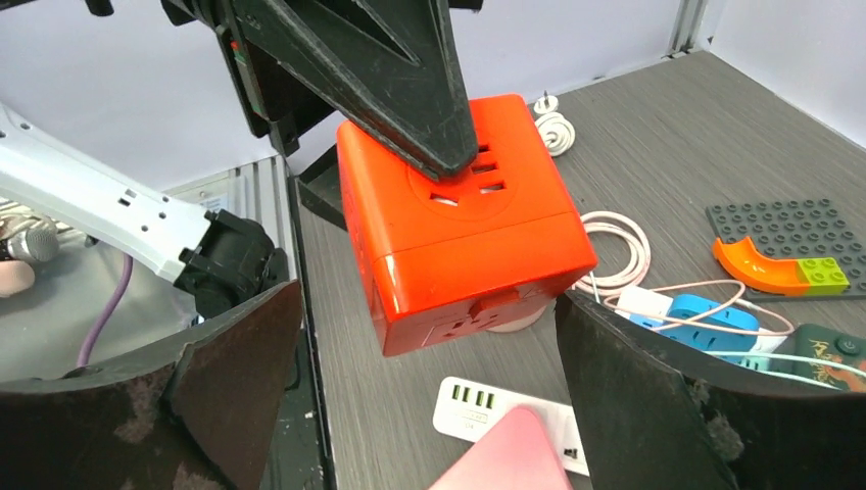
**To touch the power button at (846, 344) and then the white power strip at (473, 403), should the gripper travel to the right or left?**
Left.

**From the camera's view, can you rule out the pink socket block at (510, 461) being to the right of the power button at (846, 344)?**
Yes.

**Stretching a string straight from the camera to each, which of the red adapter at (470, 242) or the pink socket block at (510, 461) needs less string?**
The red adapter.

